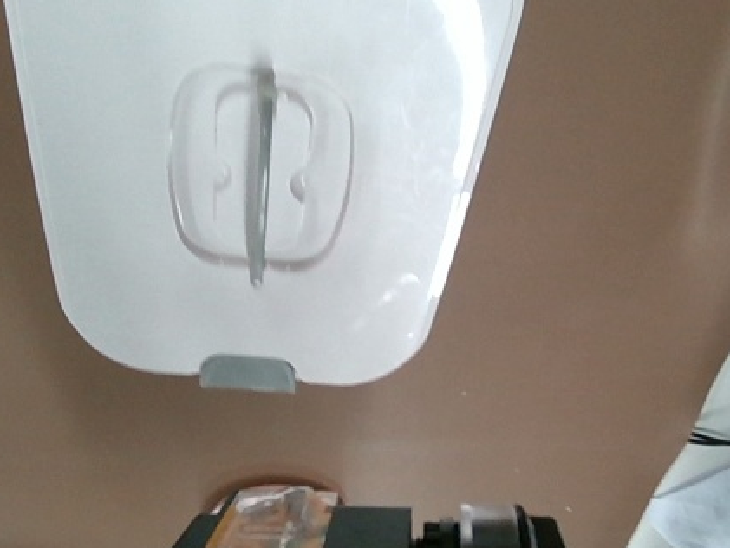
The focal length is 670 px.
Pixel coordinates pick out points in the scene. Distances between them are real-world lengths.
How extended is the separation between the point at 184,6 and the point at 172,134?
2.62 inches

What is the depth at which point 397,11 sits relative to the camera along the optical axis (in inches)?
12.76

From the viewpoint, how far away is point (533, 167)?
551mm

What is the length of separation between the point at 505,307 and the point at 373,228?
0.28 metres

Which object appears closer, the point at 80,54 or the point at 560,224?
the point at 80,54

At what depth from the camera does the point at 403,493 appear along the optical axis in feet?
2.72

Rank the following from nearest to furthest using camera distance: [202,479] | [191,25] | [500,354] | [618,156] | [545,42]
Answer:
1. [191,25]
2. [545,42]
3. [618,156]
4. [500,354]
5. [202,479]

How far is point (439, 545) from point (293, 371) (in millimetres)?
348

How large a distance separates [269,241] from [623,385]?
49.2 cm

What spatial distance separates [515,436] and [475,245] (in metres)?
0.29

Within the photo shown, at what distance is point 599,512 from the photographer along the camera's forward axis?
884mm

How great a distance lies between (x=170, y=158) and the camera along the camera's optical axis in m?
0.37

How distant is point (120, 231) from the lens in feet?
1.29

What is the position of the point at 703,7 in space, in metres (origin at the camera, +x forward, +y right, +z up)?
(0.475, 0.243, 0.192)

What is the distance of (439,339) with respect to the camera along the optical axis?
26.33 inches

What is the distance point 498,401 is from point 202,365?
38.2cm

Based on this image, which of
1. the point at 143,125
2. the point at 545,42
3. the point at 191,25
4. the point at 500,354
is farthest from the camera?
the point at 500,354

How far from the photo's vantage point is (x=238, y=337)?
17.56 inches

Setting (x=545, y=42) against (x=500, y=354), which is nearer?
(x=545, y=42)

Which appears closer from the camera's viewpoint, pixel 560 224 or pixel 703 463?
pixel 560 224

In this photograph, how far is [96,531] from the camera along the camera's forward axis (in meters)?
0.85

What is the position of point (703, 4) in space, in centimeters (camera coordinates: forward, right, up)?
(47.3, 24.2, 19.3)

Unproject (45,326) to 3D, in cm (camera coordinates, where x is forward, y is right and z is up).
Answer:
(63.7, -29.2, -5.0)
